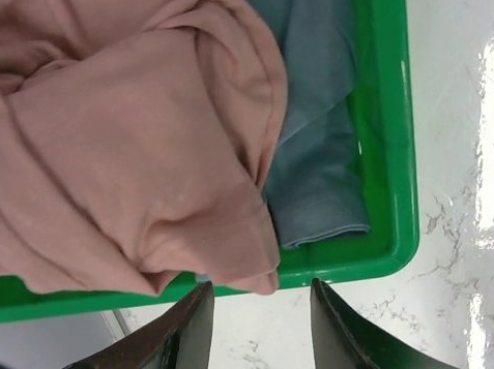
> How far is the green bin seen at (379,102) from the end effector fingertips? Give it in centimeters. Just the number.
8.1
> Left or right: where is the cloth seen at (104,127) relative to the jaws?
left
